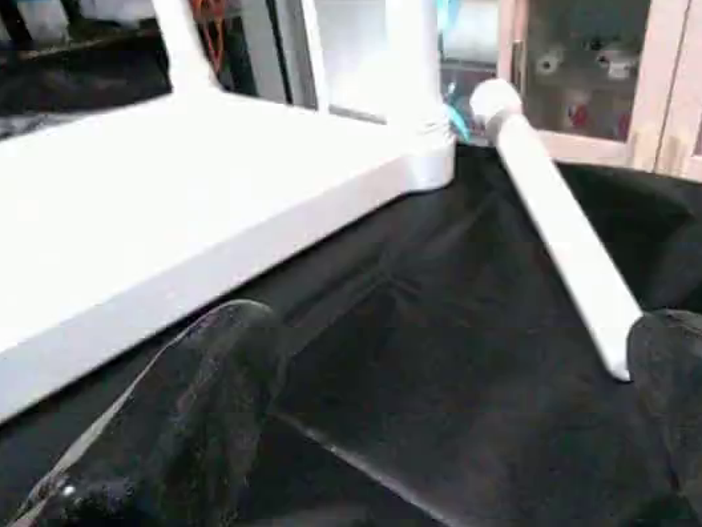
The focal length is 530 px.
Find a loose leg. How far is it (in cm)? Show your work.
Position in the image: (560, 237)
Edge pixels: (542, 239), (585, 216)
Span in pixels = sqrt((585 - 542)**2 + (239 - 216)**2) = 49 px
Real span ~ 3.0 cm
Distance from the camera = focal length * real span / span in pixels = 530 * 3.0 / 49 = 32.4 cm
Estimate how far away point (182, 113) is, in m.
0.575
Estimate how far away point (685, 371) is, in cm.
8.1
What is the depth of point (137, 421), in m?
0.065
